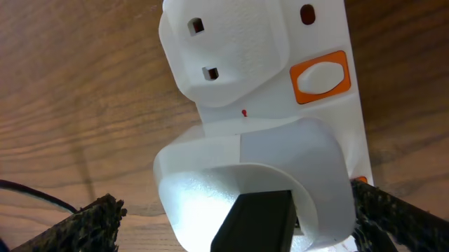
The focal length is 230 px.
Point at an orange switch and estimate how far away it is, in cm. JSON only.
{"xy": [302, 70], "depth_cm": 8.3}
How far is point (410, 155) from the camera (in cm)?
10.8
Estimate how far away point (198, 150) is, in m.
0.08
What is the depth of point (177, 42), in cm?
9.0
